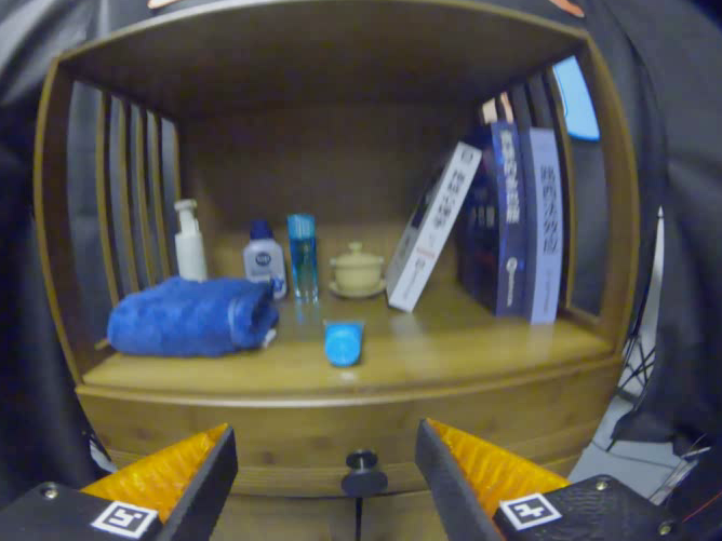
(1) What's the z-distance of the small white bottle at (265, 258) from the camera?
Solution: 0.515 m
(2) Where in the image can you see a white pump bottle?
Solution: (189, 241)
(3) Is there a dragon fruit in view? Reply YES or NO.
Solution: NO
(4) Find a small blue cylinder. Give the pixel, then the depth in m.
Solution: (345, 342), 0.302 m
